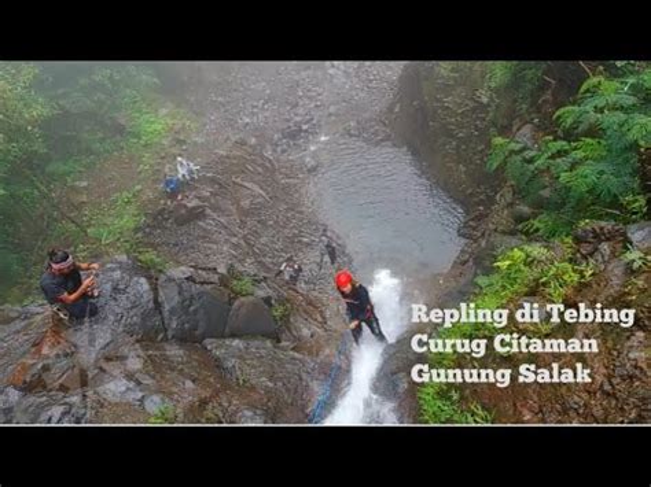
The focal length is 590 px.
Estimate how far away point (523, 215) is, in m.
5.648
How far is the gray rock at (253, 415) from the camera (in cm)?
498.0
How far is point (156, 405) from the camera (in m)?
4.887
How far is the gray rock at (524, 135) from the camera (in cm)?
618.4
